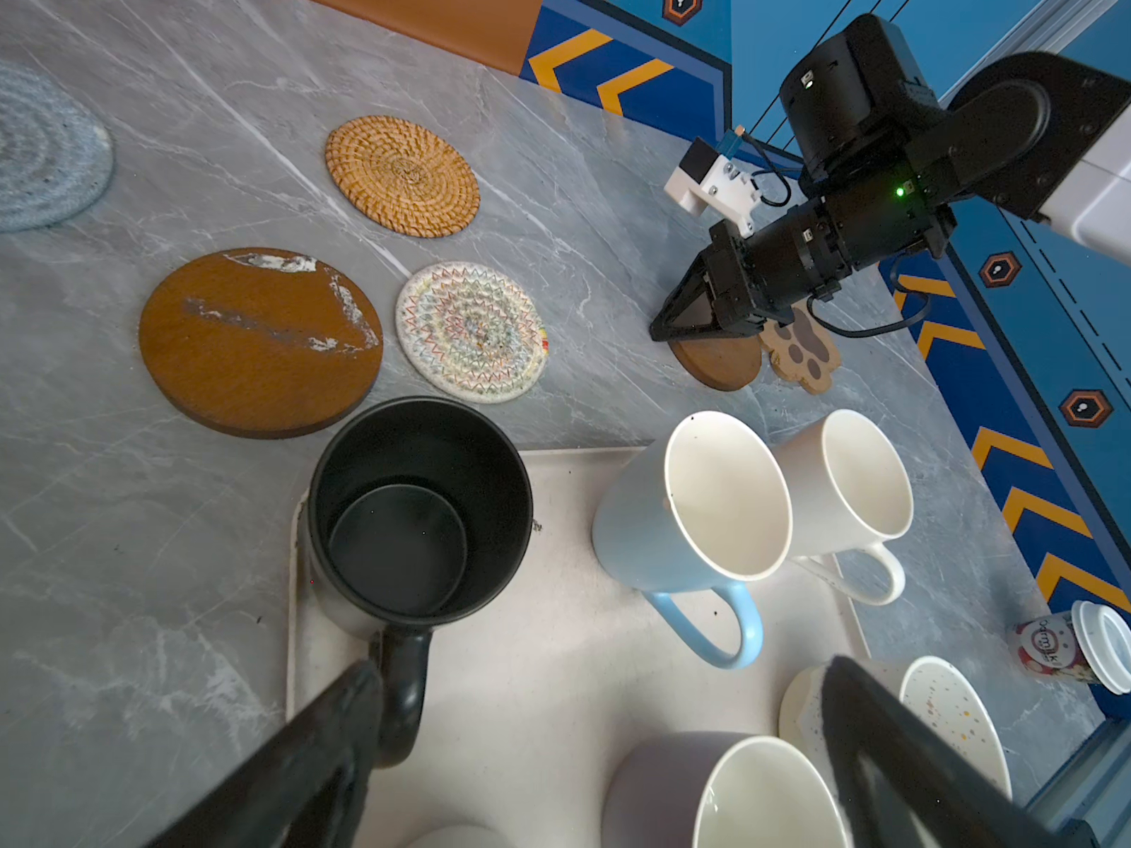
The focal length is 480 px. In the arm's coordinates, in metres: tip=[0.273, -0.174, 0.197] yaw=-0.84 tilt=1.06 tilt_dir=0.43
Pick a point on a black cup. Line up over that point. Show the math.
Black cup: at (415, 525)
Spot straight below the gripper: (422, 703)
Gap right in the picture ~ -0.018 m
Gap up in the picture ~ 0.078 m
Picture right, in the arm's axes = (cos(yaw), sin(yaw)) = (cos(-0.84), sin(-0.84)) = (0.667, -0.745)
Picture up, in the arm's axes = (-sin(yaw), cos(yaw)) = (0.745, 0.667)
Move = gap right * picture right + gap up * picture up = -0.018 * (0.667, -0.745) + 0.078 * (0.745, 0.667) = (0.046, 0.065) m
Goal = tip + move = (0.273, -0.174) + (0.046, 0.065) = (0.319, -0.109) m
Length of the move = sqrt(0.046**2 + 0.065**2) = 0.080 m
Lined up before the move (within 0.02 m)? 0.080 >= 0.02, so no
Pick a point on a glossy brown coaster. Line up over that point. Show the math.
Glossy brown coaster: at (260, 331)
Spot straight below the gripper: (422, 703)
Gap right in the picture ~ -0.115 m
Gap up in the picture ~ 0.165 m
Picture right, in the arm's axes = (cos(yaw), sin(yaw)) = (cos(-0.84), sin(-0.84)) = (0.667, -0.745)
Picture up, in the arm's axes = (-sin(yaw), cos(yaw)) = (0.745, 0.667)
Move = gap right * picture right + gap up * picture up = -0.115 * (0.667, -0.745) + 0.165 * (0.745, 0.667) = (0.046, 0.196) m
Goal = tip + move = (0.273, -0.174) + (0.046, 0.196) = (0.319, 0.022) m
Length of the move = sqrt(0.046**2 + 0.196**2) = 0.201 m
Lined up before the move (within 0.02 m)? 0.201 >= 0.02, so no
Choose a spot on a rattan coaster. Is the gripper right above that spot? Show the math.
Rattan coaster: at (401, 174)
Spot straight below the gripper: (422, 703)
Gap right in the picture ~ -0.073 m
Gap up in the picture ~ 0.322 m
Picture right, in the arm's axes = (cos(yaw), sin(yaw)) = (cos(-0.84), sin(-0.84)) = (0.667, -0.745)
Picture up, in the arm's axes = (-sin(yaw), cos(yaw)) = (0.745, 0.667)
Move = gap right * picture right + gap up * picture up = -0.073 * (0.667, -0.745) + 0.322 * (0.745, 0.667) = (0.191, 0.269) m
Goal = tip + move = (0.273, -0.174) + (0.191, 0.269) = (0.464, 0.095) m
Length of the move = sqrt(0.191**2 + 0.269**2) = 0.330 m
Lined up (within 0.02 m)? 0.330 >= 0.02, so no
